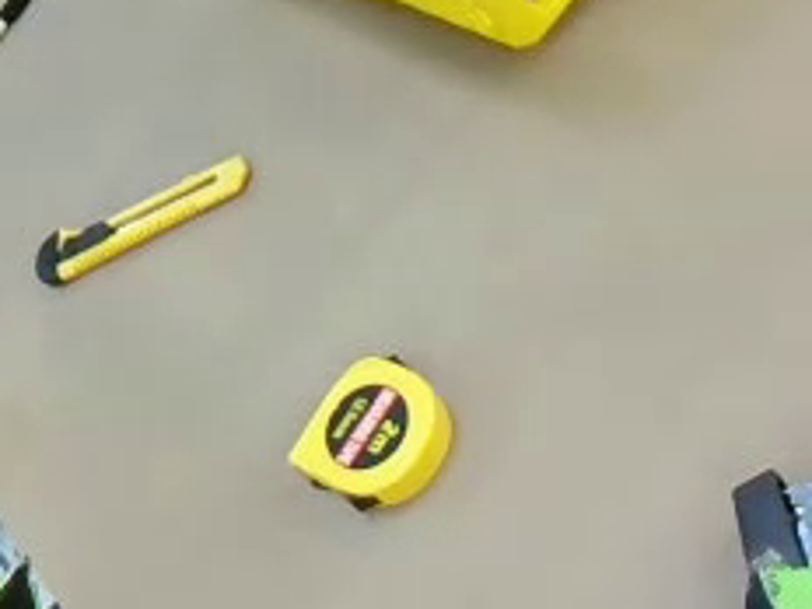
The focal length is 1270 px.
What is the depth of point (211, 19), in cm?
78.5
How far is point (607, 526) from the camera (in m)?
0.466
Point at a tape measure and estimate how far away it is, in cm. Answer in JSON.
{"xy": [372, 442], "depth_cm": 51.6}
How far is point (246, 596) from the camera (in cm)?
53.1
